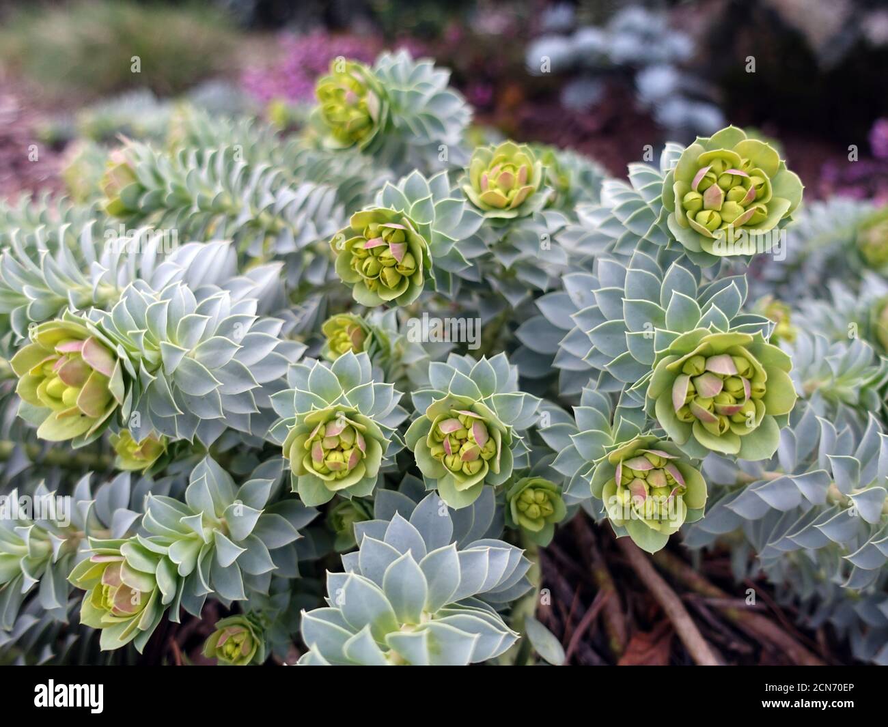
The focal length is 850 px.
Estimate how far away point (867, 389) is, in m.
0.382
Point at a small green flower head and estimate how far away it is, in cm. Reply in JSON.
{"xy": [724, 392], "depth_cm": 30.1}
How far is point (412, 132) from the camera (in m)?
0.422
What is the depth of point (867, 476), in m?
0.344
